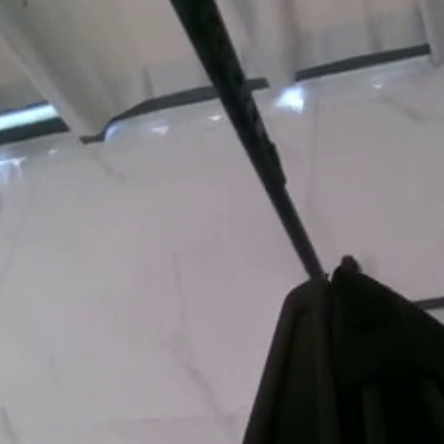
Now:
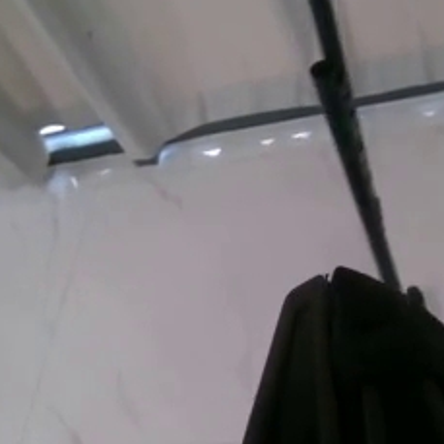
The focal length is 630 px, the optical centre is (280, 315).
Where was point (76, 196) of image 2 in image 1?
[20, 176]
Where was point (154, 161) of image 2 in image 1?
[100, 138]
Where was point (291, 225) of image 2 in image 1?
[232, 199]
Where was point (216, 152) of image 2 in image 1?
[164, 129]
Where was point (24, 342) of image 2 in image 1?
out of view
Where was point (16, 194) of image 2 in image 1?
out of view
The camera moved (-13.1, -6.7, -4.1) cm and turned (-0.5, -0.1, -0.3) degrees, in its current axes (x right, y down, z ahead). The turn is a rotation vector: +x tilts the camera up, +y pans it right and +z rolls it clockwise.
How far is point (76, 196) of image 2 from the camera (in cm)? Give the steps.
Match in image 1: (20, 176)
Lens distortion: small
Without the rotation = (20, 176) rotated by (0.5, 0.1, 0.3) degrees = (22, 169)
Disparity in x = 22 - 76 = -54 px
Pixels from centre = 22 - 280 = -258 px
Depth = (focal length * move right - pixels from centre * move ahead) / disparity = (630 * (-13.1) - (-258) * (-4.1)) / (-54) = (-8253 - 1057.8) / (-54) = -9310.8 / (-54) = 172.4 cm
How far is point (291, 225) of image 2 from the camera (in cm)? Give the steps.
Match in image 1: (232, 199)
Lens distortion: small
Without the rotation = (232, 199) rotated by (0.5, 0.1, 0.3) degrees = (234, 193)
Disparity in x = 234 - 291 = -57 px
Pixels from centre = 234 - 280 = -46 px
Depth = (focal length * move right - pixels from centre * move ahead) / disparity = (630 * (-13.1) - (-46) * (-4.1)) / (-57) = (-8253 - 188.6) / (-57) = -8441.6 / (-57) = 148.1 cm
